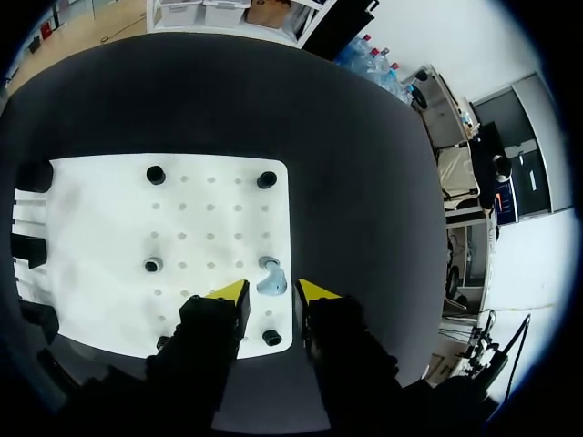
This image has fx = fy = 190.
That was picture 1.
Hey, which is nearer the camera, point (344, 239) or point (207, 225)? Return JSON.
{"estimate": "point (207, 225)"}
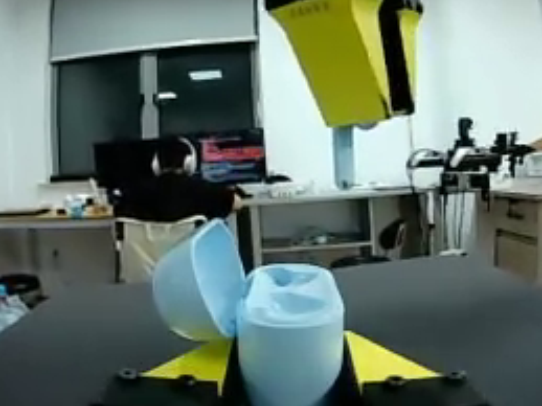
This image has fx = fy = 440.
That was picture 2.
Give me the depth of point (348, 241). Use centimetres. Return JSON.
{"estimate_cm": 265}
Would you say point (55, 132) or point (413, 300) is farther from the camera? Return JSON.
{"estimate": "point (55, 132)"}
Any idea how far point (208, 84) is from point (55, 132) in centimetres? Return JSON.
{"estimate_cm": 120}
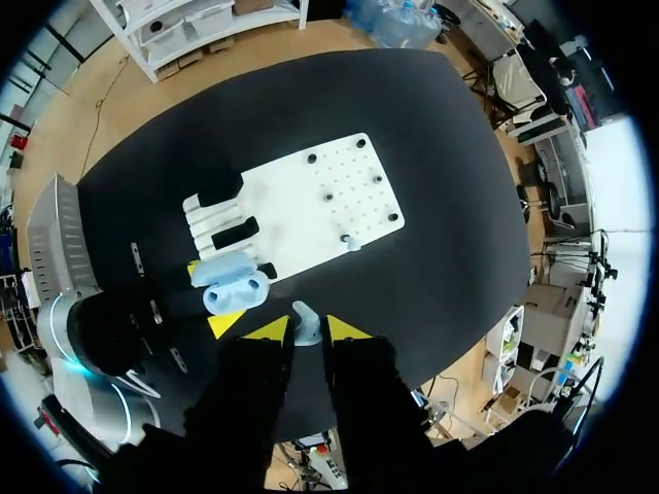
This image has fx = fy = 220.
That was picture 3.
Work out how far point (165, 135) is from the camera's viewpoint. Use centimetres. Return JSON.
{"estimate_cm": 27}
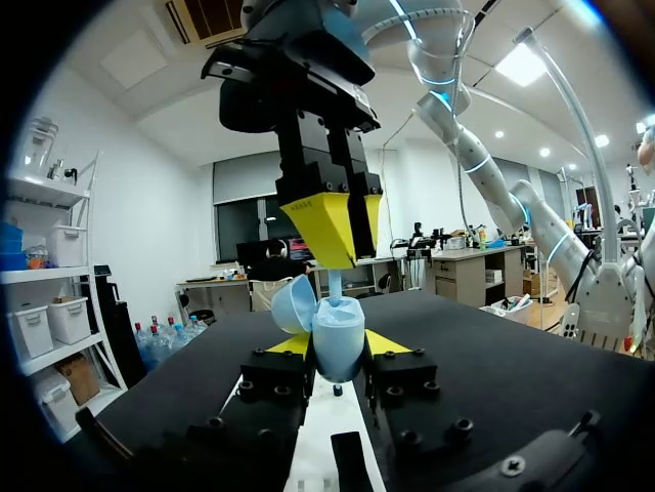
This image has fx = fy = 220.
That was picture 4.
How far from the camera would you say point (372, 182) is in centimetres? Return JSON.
{"estimate_cm": 12}
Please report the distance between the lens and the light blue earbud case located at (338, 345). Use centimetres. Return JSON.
{"estimate_cm": 9}
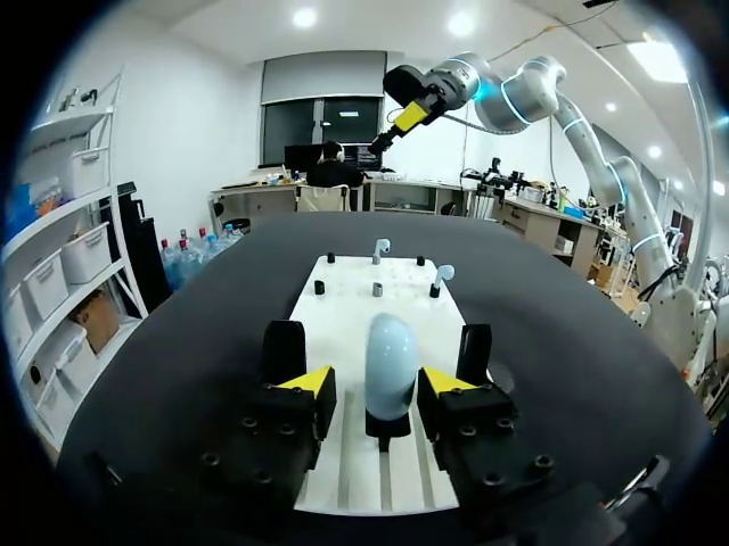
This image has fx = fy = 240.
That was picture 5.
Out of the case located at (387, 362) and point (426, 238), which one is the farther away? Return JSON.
{"estimate": "point (426, 238)"}
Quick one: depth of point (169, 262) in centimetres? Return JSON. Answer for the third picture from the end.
{"estimate_cm": 27}
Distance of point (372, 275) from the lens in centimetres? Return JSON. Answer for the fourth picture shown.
{"estimate_cm": 272}
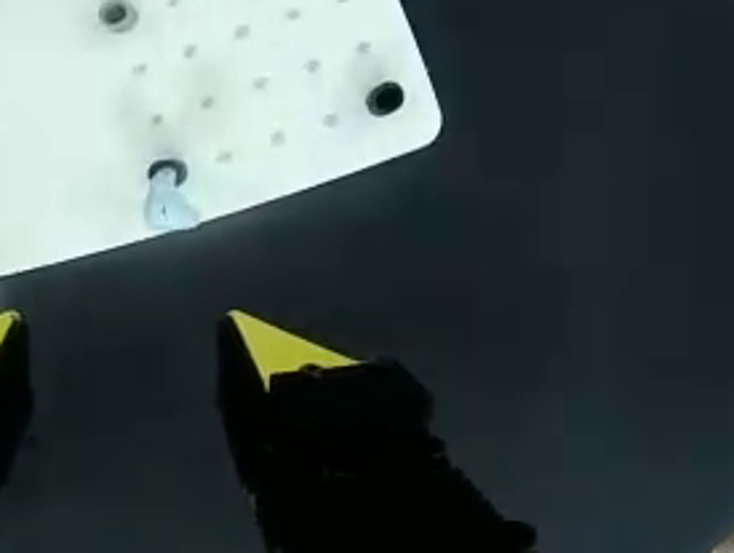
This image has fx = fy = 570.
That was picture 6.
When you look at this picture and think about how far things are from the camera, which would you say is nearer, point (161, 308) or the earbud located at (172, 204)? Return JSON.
{"estimate": "earbud located at (172, 204)"}
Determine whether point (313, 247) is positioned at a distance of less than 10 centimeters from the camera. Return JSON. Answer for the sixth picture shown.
{"estimate": false}
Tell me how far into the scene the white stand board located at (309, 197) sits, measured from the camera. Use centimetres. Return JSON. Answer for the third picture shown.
{"estimate_cm": 29}
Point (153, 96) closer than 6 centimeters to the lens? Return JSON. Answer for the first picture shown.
{"estimate": false}
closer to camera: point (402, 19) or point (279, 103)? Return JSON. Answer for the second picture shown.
{"estimate": "point (402, 19)"}
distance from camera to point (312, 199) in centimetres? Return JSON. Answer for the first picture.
{"estimate_cm": 16}
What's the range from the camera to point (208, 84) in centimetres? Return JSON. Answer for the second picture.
{"estimate_cm": 300}
